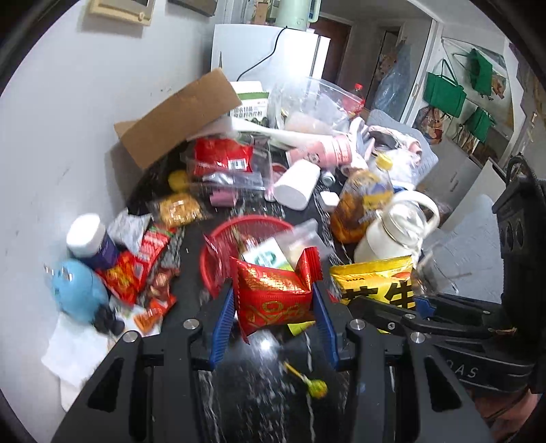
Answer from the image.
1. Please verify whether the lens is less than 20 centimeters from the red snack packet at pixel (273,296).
Yes.
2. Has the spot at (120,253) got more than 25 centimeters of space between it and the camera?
Yes.
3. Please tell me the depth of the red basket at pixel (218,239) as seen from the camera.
30.3 centimeters.
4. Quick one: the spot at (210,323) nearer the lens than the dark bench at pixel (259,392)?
Yes.
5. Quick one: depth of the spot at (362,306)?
13.1 centimeters.
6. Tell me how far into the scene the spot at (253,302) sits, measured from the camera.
10.1 centimeters.
